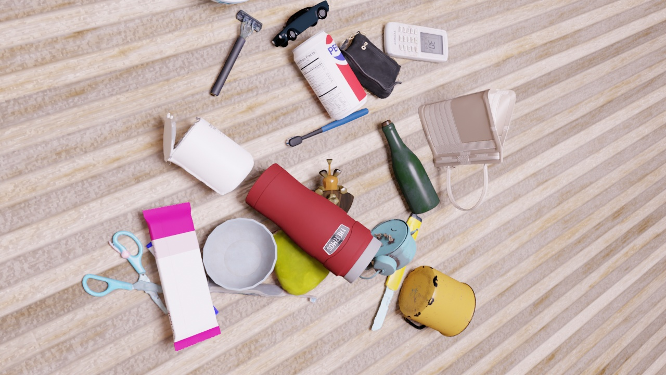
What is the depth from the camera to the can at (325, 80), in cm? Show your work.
Edges: (307, 39), (353, 112)
True size parallel to the image plane ~ 14.1 cm
Apparent size = sqrt((353 - 307)**2 + (112 - 39)**2) = 86 px
Focal length ~ 480 px
Depth = focal length * true size / apparent size = 480 * 14.1 / 86 = 78.7 cm
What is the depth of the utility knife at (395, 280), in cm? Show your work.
Edges: (417, 215), (376, 330)
True size parallel to the image plane ~ 21.9 cm
Apparent size = sqrt((417 - 376)**2 + (330 - 215)**2) = 122 px
Depth = focal length * true size / apparent size = 480 * 21.9 / 122 = 86.2 cm
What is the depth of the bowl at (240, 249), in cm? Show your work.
Edges: (202, 253), (277, 253)
True size parallel to the image plane ~ 11.1 cm
Apparent size = 277 - 202 = 75 px
Depth = focal length * true size / apparent size = 480 * 11.1 / 75 = 71.0 cm
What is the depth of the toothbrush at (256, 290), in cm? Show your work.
Edges: (208, 286), (316, 297)
True size parallel to the image plane ~ 16.9 cm
Apparent size = sqrt((316 - 208)**2 + (297 - 286)**2) = 109 px
Depth = focal length * true size / apparent size = 480 * 16.9 / 109 = 74.4 cm
